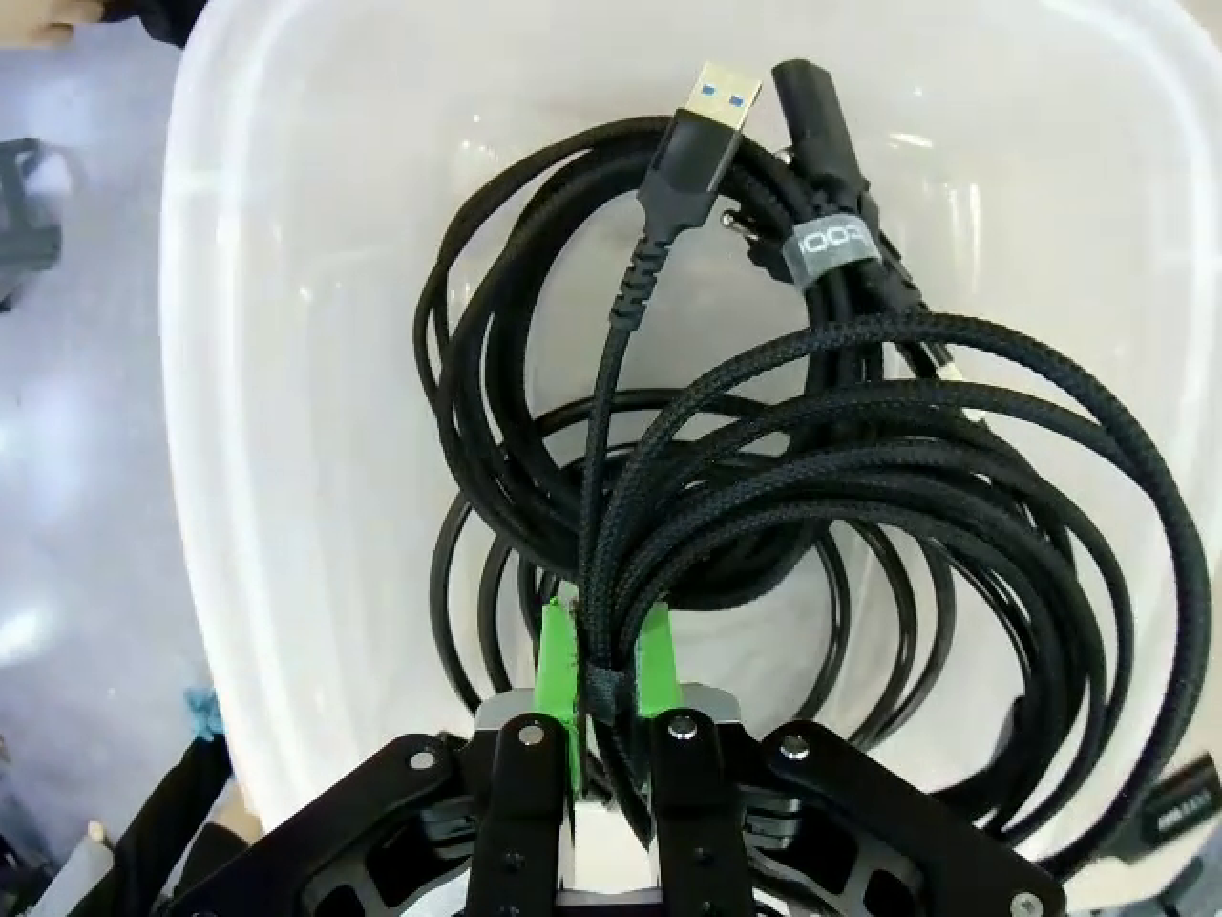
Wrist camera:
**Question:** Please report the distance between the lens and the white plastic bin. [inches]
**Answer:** 7.4 inches

